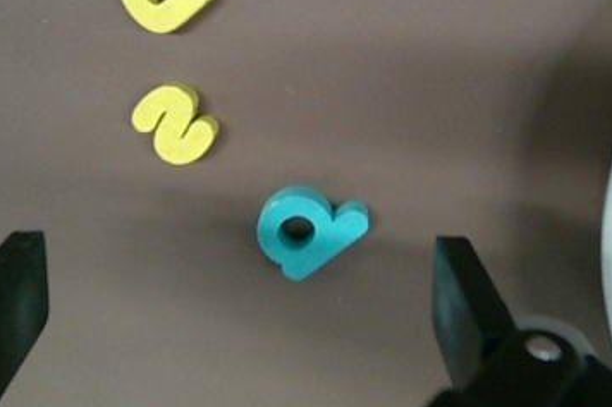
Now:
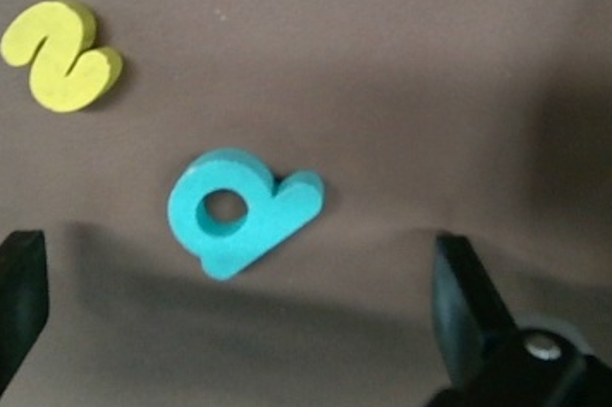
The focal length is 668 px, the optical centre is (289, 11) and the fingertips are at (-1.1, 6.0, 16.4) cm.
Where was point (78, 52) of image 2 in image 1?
[189, 121]
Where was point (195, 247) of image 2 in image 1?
[277, 257]
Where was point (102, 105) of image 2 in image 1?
[206, 158]
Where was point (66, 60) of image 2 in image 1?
[180, 128]
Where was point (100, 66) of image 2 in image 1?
[205, 131]
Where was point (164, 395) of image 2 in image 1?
[254, 365]
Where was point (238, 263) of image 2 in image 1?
[308, 268]
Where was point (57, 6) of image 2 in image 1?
[173, 89]
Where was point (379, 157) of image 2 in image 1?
[407, 190]
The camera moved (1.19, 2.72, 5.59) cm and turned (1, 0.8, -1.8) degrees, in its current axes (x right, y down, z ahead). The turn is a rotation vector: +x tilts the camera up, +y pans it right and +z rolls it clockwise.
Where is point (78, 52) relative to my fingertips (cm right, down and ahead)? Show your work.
Same point in image 1: (189, 121)
Lens distortion: small
Without the rotation = (189, 121) rotated by (-1, -0.8, 1.8) degrees = (176, 130)
Parallax in x = 176 − 78 = 98 px
Pixels from centre = 176 − 289 = -113 px
Depth = (focal length × move right − pixels from centre × move ahead) / parallax = (668 × 1.19 − (-113) × 5.59) / 98 = (794.92 − (-631.67)) / 98 = 1426.59 / 98 = 14.6 cm
Right of the camera = (x − centre x) × depth / focal length = (78 − 289) × 14.6 / 668 = -4.6 cm
Down from the camera = (y − centre y) × depth / focal length = (52 − 11) × 14.6 / 668 = 0.9 cm
From the fingertips = (right, down, depth) − fingertips = (-4.6, 0.9, 14.6) − (-1.1, 6.0, 16.4) = (-3.5, -5.1, -1.8) cm
If I closed now, would that point be between the fingertips? no
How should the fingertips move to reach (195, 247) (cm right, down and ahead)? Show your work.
Same point in image 1: (277, 257)
Lens distortion: small
Without the rotation = (277, 257) rotated by (-1, -0.8, 1.8) degrees = (260, 270)
Parallax in x = 260 − 195 = 65 px
Pixels from centre = 260 − 289 = -29 px
Depth = (focal length × move right − pixels from centre × move ahead) / parallax = (668 × 1.19 − (-29) × 5.59) / 65 = (794.92 − (-162.11)) / 65 = 957.03 / 65 = 14.7 cm
Right of the camera = (x − centre x) × depth / focal length = (195 − 289) × 14.7 / 668 = -2.1 cm
Down from the camera = (y − centre y) × depth / focal length = (247 − 11) × 14.7 / 668 = 5.2 cm
From the fingertips = (right, down, depth) − fingertips = (-2.1, 5.2, 14.7) − (-1.1, 6.0, 16.4) = (-1.0, -0.8, -1.7) cm
If I closed now, would that point be between the fingertips? yes
